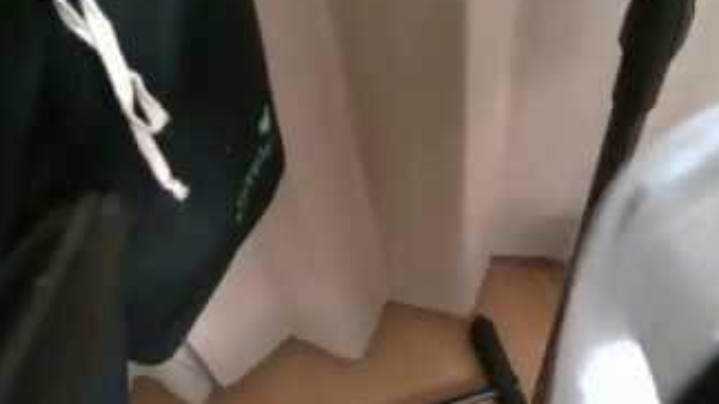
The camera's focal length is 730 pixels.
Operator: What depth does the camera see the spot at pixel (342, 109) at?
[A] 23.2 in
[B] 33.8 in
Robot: B
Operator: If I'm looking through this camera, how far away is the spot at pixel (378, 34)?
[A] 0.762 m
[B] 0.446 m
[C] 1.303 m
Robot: A
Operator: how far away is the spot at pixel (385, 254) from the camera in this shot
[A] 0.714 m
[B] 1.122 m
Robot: B
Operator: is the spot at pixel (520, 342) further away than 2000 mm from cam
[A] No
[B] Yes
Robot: A
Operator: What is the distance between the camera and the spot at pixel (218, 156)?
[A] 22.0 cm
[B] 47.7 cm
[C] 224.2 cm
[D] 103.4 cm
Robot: B
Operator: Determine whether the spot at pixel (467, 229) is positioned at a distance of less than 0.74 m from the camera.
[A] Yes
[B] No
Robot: B
